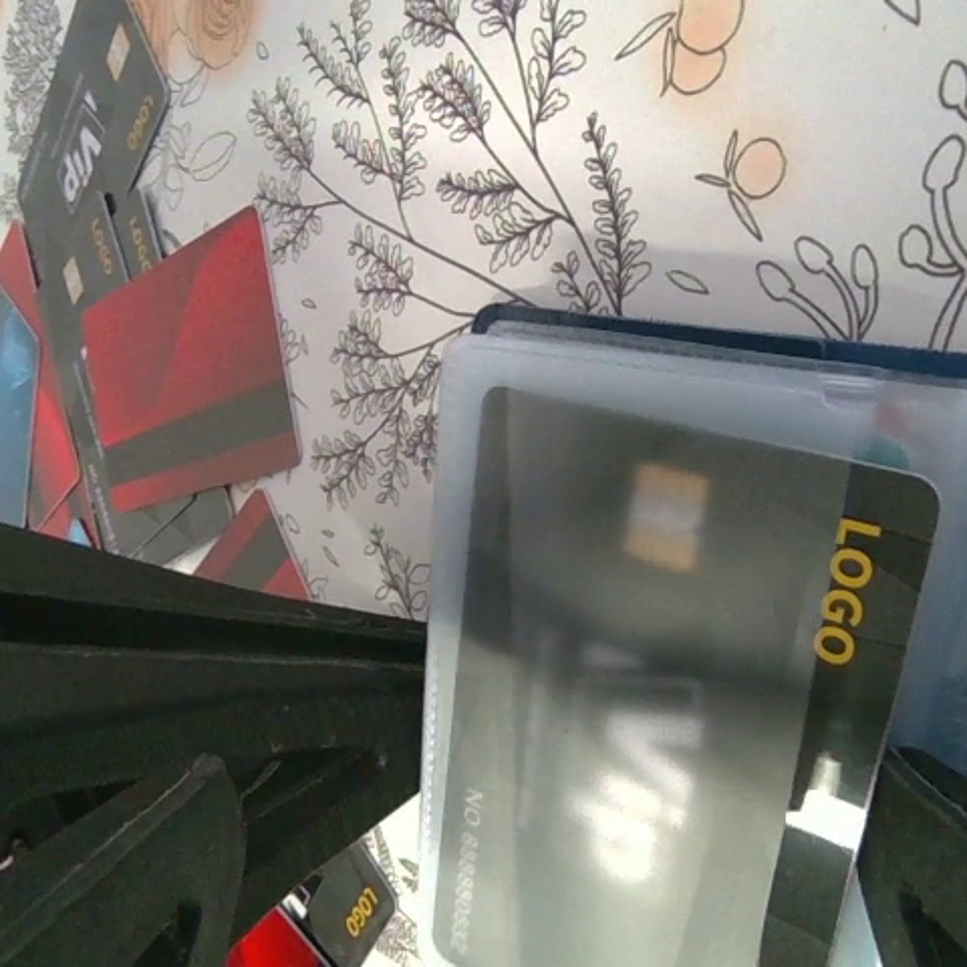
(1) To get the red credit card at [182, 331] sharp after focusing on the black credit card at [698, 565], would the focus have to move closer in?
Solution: no
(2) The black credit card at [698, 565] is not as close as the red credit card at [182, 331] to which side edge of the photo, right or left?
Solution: left
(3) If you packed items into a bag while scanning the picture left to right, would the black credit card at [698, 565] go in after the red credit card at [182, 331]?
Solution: yes
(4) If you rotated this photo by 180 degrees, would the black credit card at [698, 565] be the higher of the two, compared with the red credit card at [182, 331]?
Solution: yes
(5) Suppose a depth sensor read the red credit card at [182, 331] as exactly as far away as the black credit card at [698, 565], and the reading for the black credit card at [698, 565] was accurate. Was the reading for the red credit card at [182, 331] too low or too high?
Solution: too low
